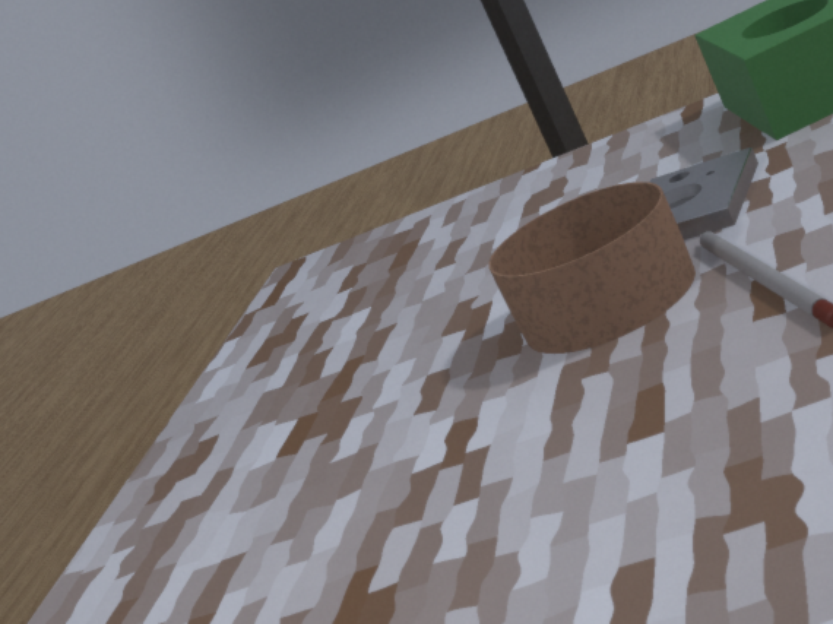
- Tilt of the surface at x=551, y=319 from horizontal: 89 degrees
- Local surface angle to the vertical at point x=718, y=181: 89 degrees
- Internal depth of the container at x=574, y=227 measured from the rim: 35 mm
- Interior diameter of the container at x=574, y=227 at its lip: 75 mm
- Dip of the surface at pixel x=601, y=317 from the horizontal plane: 88 degrees
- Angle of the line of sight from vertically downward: 72 degrees
